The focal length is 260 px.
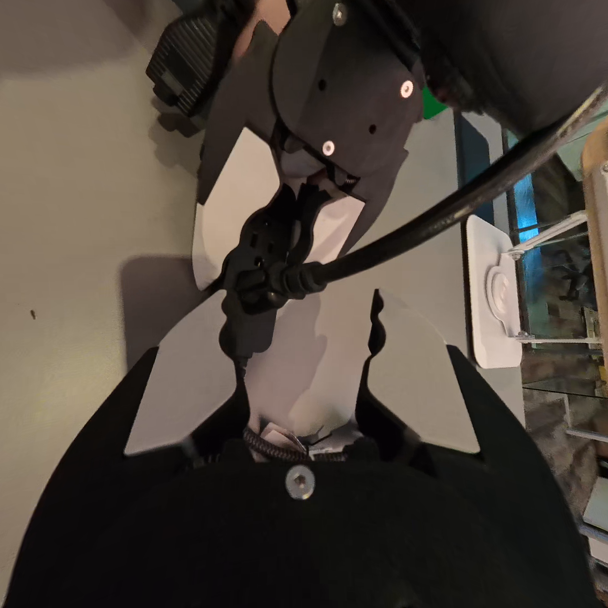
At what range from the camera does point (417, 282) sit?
29.6 centimetres

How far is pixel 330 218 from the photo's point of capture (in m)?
0.15

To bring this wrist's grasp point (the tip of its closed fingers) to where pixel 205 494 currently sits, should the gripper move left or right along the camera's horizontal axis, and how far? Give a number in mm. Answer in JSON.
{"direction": "left", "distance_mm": 17}

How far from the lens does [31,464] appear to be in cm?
11.7

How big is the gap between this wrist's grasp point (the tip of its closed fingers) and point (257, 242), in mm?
47

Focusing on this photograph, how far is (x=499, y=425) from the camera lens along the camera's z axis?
6.4 cm

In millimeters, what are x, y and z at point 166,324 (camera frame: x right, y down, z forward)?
(-82, 12, 152)

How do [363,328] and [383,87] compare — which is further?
[363,328]

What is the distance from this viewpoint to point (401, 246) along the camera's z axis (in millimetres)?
86

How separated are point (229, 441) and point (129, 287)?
12.4cm

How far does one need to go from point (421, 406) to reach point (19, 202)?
194 millimetres

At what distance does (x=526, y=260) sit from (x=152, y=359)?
347.7 cm

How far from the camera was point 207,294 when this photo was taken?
0.549ft

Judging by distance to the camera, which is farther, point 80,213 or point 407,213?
point 407,213

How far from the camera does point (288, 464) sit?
0.05 m

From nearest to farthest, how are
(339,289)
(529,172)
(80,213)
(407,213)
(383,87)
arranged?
1. (529,172)
2. (383,87)
3. (80,213)
4. (339,289)
5. (407,213)

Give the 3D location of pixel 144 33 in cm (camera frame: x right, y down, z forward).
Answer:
(-10.2, -17.3, 16.3)

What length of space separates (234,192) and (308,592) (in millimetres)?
134

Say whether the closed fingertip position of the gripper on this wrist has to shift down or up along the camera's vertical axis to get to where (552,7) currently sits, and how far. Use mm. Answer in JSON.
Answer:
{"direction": "up", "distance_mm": 42}

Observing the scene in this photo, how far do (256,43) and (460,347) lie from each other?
360 millimetres

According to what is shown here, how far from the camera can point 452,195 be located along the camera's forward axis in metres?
0.08

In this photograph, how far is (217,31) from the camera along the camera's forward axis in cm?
12.5

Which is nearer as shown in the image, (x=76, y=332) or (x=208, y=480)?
(x=208, y=480)

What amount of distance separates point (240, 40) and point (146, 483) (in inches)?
7.39

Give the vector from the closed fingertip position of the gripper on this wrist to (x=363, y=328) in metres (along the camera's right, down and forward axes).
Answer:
(0.057, 0.029, 0.095)

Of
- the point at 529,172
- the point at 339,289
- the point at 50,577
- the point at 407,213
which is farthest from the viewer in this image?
the point at 407,213

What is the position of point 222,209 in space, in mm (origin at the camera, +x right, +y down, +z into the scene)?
(-41, -47, 127)
